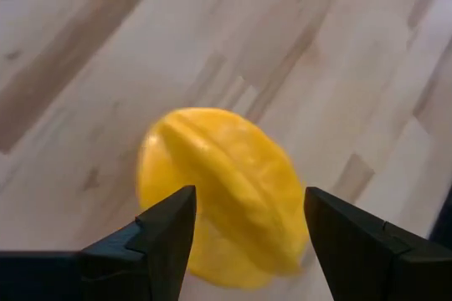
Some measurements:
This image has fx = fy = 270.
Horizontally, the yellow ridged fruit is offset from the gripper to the left.
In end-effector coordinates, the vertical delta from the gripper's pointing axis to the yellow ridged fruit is 1.1 centimetres up.
